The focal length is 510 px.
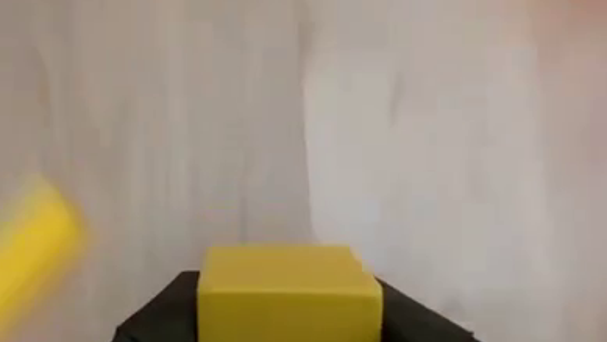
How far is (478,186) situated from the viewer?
20.0 centimetres

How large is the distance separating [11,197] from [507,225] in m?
0.189

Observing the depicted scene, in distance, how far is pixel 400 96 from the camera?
202 mm

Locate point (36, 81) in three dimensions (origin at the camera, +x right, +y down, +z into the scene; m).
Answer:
(-0.105, -0.035, 0.190)

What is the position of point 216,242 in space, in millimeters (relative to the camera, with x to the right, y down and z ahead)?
(-33, 27, 187)

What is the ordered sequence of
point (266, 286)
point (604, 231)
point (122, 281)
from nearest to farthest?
1. point (266, 286)
2. point (122, 281)
3. point (604, 231)

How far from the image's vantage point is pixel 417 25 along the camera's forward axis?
8.17 inches

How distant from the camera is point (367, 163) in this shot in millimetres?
197

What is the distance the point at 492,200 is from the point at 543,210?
0.77 inches

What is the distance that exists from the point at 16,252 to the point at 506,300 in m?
0.185

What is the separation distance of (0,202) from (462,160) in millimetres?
178

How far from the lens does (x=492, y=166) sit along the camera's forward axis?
0.202 m

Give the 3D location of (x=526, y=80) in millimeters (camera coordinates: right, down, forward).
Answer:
(84, -34, 208)

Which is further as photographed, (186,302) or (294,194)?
(294,194)

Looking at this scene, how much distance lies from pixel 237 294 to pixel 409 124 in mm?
137

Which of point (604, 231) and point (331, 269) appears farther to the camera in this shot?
point (604, 231)

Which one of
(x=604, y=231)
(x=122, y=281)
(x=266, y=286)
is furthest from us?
(x=604, y=231)

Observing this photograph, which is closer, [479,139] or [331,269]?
[331,269]

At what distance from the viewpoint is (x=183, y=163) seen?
0.190 meters

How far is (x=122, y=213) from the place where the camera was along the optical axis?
18.5 cm

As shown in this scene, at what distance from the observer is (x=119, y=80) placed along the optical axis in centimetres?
19.3

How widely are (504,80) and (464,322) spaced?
9.3cm

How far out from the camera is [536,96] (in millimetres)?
207
